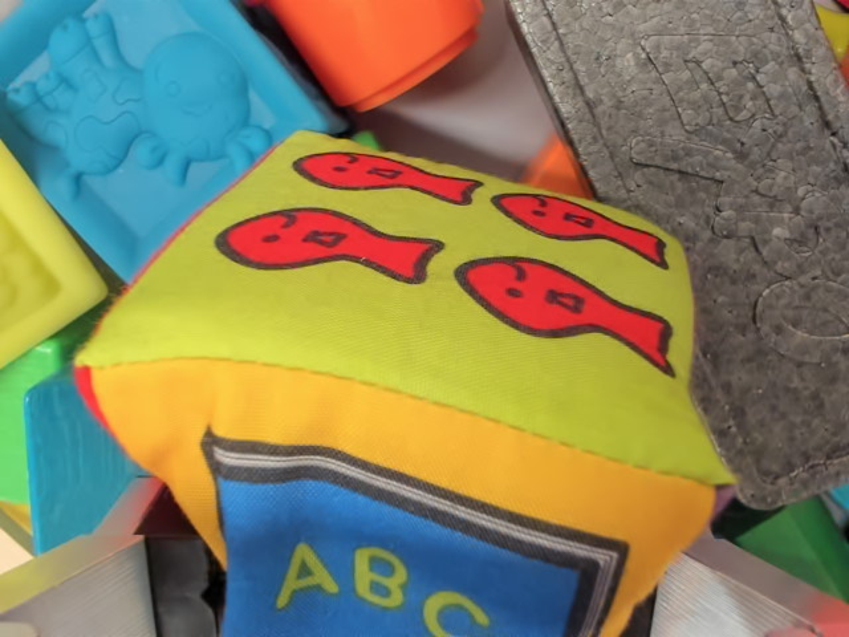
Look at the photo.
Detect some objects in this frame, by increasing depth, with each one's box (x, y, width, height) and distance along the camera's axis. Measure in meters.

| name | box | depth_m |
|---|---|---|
| gray stone-textured block | [511, 0, 338, 507] | 0.134 |
| blue rubber block | [0, 0, 344, 280] | 0.137 |
| orange plastic cup | [249, 0, 234, 111] | 0.144 |
| yellow rubber block | [0, 143, 106, 223] | 0.150 |
| blue rubber block | [24, 372, 122, 183] | 0.155 |
| green plastic block | [0, 307, 102, 197] | 0.159 |
| orange plastic cup | [521, 137, 73, 62] | 0.165 |
| green plastic block | [352, 131, 31, 19] | 0.173 |
| yellow rubber block | [0, 502, 32, 33] | 0.175 |
| green plastic block | [734, 498, 115, 103] | 0.182 |

